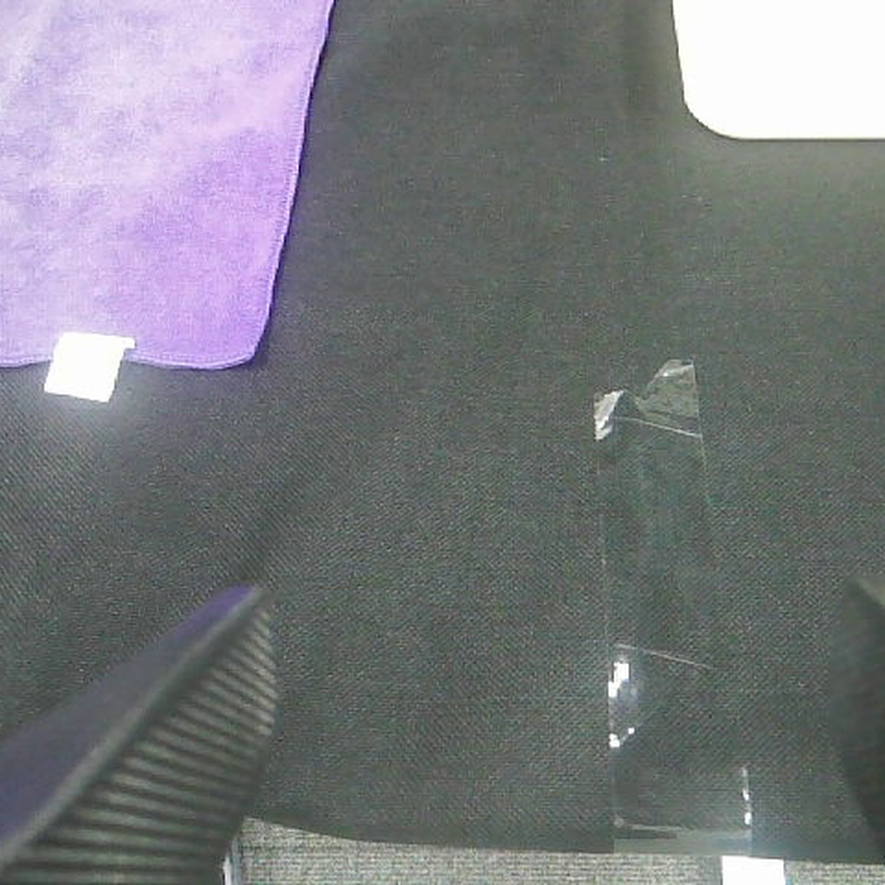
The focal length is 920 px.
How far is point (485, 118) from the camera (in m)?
0.459
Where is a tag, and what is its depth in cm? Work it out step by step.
Position in the image: (87, 365)
Endpoints: (53, 359), (118, 370)
Size in the image = √((118 − 53)² + (370 − 359)²) = 66 px
True size ≈ 2.8 cm
Distance from the camera = focal length × true size / size in the image = 920 × 2.8 / 66 = 39.0 cm
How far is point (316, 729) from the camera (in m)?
0.309
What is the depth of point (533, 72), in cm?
47.7
